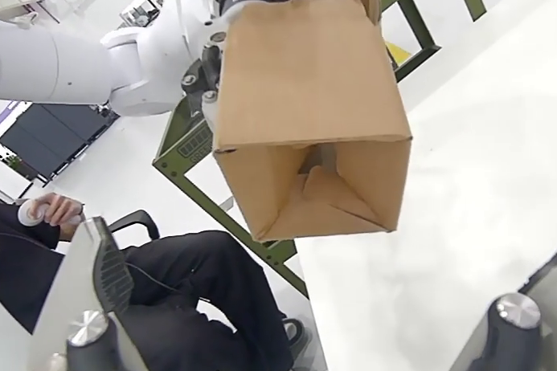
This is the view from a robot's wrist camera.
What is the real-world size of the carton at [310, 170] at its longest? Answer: About 13.4 centimetres.
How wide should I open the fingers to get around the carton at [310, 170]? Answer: roughly 8.3 centimetres
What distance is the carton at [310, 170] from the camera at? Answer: The depth is 22.3 centimetres.
